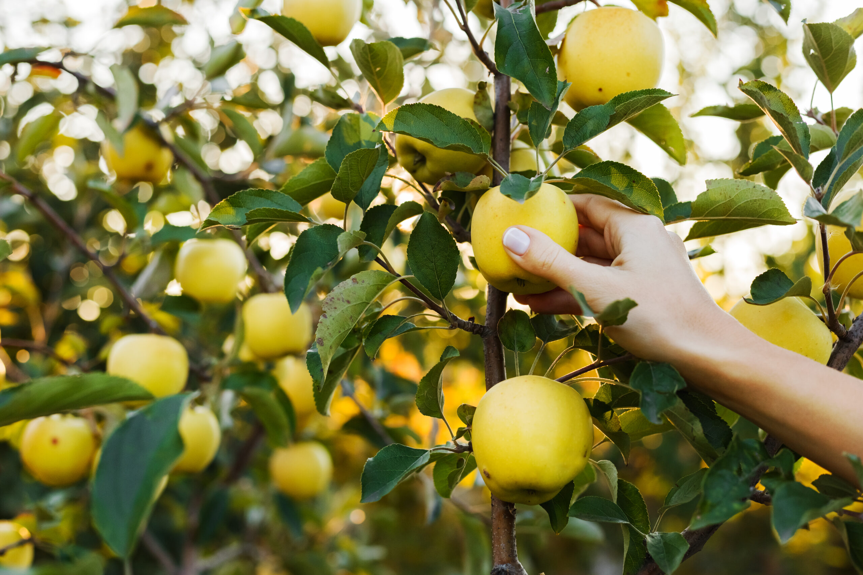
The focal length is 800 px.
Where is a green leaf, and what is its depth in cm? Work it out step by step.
Position in the image: (135, 471)
Edges: (105, 541), (167, 396)
Span in the image = √((167 − 105)² + (541 − 396)²) = 158 px
Actual span ≈ 8.4 cm
Distance from the camera = focal length × actual span ÷ span in the image = 800 × 8.4 ÷ 158 = 42.5 cm
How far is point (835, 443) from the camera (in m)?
0.437
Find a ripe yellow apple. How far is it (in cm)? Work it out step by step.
Position in the image: (531, 439)
Edges: (510, 501), (548, 378)
Span in the image = √((548 − 510)² + (501 − 378)²) = 129 px
Actual span ≈ 7.4 cm
Distance from the camera = focal length × actual span ÷ span in the image = 800 × 7.4 ÷ 129 = 45.9 cm
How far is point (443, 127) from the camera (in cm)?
46.1
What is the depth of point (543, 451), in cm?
44.9
